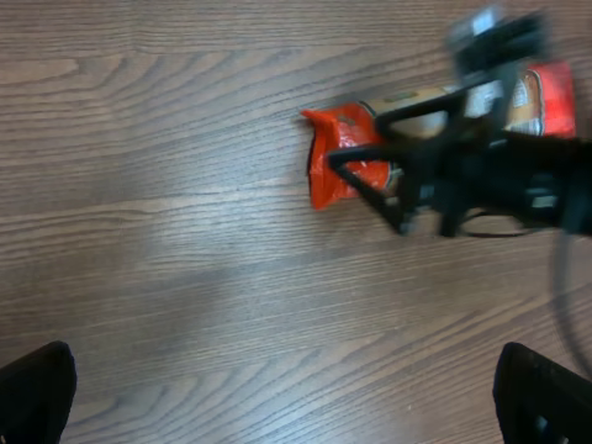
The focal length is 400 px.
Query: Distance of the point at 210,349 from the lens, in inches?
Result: 13.9
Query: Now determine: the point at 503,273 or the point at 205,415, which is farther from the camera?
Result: point at 503,273
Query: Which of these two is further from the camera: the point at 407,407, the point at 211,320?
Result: point at 407,407
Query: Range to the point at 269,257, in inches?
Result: 14.5
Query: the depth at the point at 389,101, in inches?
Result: 15.9
